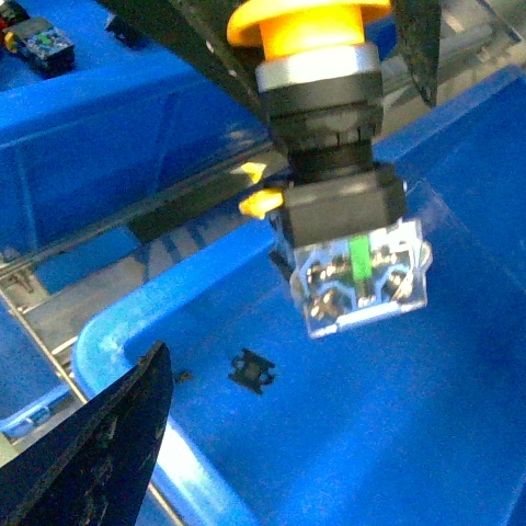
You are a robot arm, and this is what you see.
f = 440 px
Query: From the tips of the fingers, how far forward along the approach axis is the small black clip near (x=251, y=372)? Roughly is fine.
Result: Roughly 7 inches ahead of the tips.
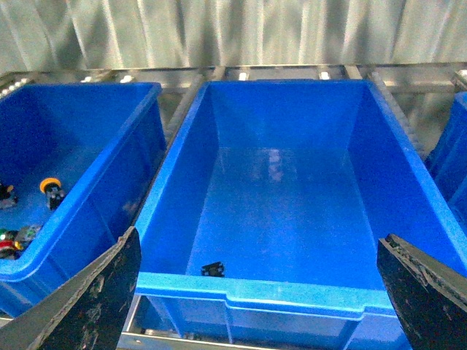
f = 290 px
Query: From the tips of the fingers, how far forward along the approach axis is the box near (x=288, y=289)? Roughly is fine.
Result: Roughly 4 inches ahead of the tips.
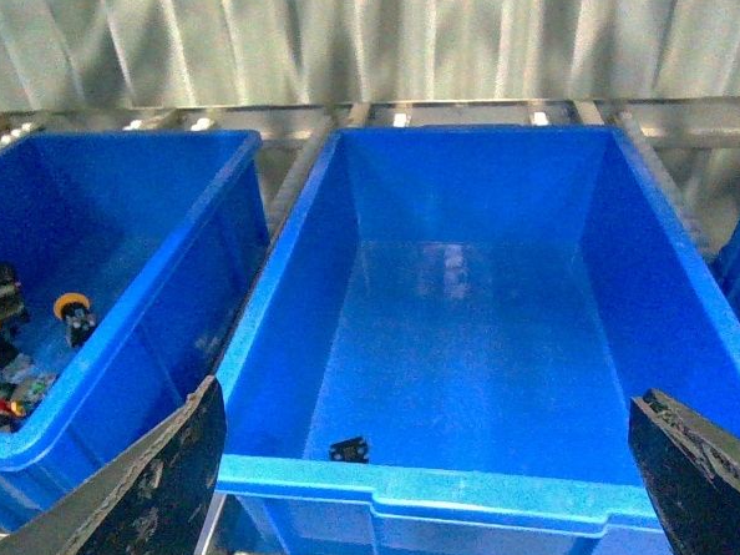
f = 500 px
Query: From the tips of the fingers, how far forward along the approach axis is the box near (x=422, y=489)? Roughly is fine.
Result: Roughly 4 inches ahead of the tips.
